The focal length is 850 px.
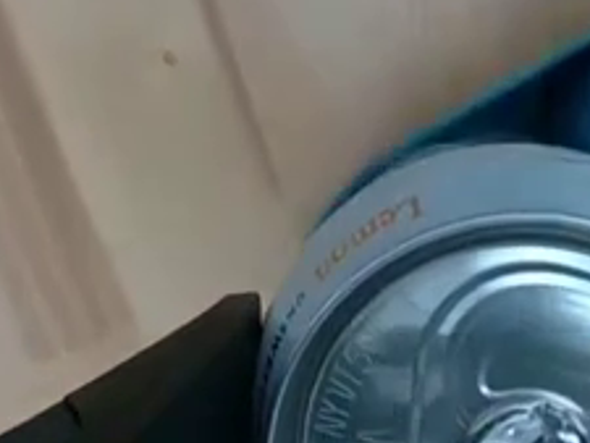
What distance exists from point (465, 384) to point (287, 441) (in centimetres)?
2.0

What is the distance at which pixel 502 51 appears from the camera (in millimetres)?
222

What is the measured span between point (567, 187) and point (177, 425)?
4.5 cm

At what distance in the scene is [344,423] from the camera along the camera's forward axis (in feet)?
0.30

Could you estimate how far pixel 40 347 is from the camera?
9.09 inches

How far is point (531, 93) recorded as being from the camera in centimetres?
22.0

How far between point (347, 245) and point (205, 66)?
0.437ft

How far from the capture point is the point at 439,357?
3.42 inches

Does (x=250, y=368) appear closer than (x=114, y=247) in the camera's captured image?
Yes

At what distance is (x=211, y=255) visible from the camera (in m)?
0.23

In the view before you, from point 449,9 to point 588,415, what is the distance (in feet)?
0.50

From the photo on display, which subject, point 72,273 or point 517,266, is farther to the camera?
point 72,273

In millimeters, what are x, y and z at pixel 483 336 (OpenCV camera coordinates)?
(19, 12, 86)

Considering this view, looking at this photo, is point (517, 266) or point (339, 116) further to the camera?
point (339, 116)

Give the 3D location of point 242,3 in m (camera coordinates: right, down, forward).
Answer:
(-0.012, -0.054, 0.214)

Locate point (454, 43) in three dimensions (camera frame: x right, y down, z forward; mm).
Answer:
(43, -47, 221)

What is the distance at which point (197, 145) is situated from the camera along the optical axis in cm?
22.2

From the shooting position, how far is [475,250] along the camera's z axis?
8.4 cm

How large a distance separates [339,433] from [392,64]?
146 mm

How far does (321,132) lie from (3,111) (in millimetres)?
76

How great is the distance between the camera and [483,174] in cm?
9.1
